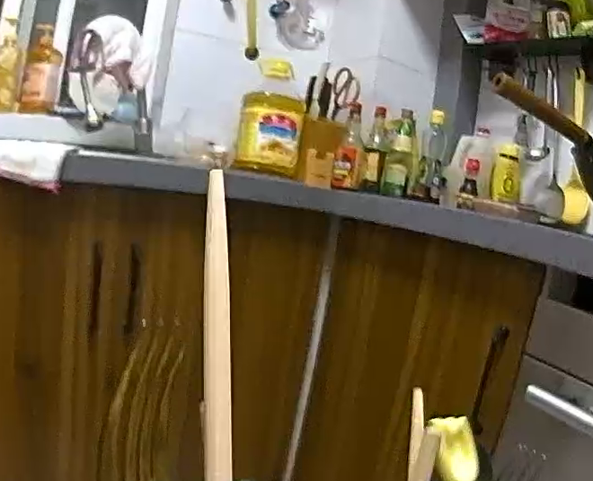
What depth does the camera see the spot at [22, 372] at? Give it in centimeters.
81.1 centimeters
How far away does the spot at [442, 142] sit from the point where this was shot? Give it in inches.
53.6 inches
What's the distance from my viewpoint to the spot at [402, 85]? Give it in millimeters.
1468 millimeters
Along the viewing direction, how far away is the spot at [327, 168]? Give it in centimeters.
142.0 centimeters
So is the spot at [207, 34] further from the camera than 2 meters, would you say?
Nope
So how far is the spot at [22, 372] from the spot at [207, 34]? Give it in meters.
1.039 meters
